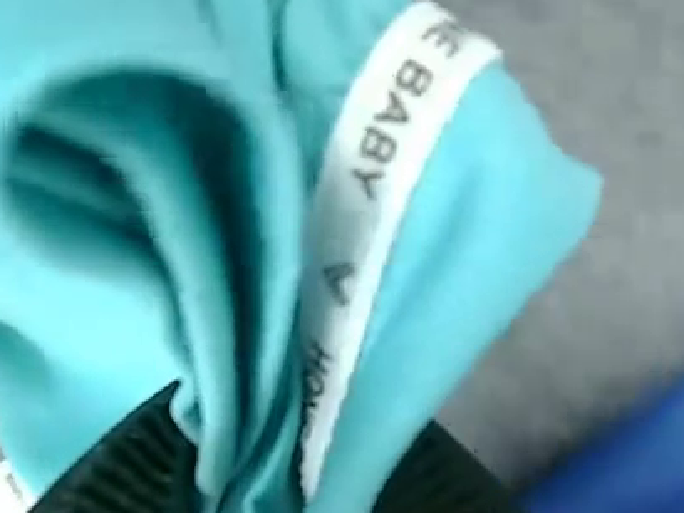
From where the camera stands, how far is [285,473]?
11.3cm

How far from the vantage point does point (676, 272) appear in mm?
235

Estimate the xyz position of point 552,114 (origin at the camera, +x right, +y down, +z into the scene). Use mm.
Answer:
(60, -40, 220)

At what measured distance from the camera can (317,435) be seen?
0.108 metres

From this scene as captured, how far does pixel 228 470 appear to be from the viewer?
111 millimetres

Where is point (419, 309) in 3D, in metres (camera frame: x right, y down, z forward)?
(0.010, 0.007, 0.099)

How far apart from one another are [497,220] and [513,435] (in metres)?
0.172

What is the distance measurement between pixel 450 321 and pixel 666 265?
161mm

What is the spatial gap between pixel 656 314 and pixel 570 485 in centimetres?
6.0

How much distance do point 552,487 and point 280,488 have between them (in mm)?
157

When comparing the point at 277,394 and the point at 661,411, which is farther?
the point at 661,411

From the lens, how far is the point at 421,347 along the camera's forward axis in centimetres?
9.9

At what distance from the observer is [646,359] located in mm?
243

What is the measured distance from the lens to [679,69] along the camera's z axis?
8.59 inches

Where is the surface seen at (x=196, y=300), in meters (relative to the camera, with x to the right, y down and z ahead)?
(-0.021, 0.007, 0.111)

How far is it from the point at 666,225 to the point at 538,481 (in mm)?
93

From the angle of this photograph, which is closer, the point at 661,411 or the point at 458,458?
the point at 458,458

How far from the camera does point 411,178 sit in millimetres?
98

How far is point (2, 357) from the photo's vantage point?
0.620 ft

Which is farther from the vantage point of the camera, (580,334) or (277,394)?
(580,334)

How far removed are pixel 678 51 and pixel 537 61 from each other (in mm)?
39
